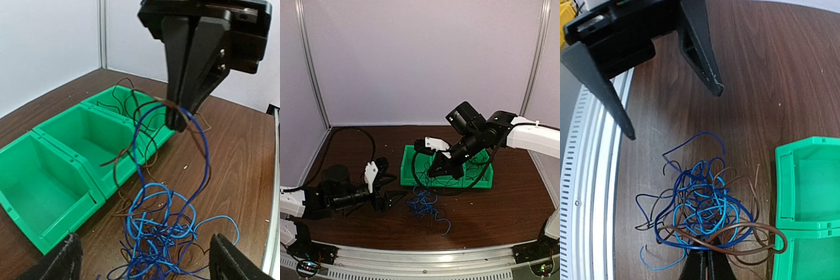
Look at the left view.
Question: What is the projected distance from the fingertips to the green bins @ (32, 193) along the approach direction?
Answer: 18.6 cm

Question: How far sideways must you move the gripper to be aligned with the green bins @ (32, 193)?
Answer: left: 19.4 cm

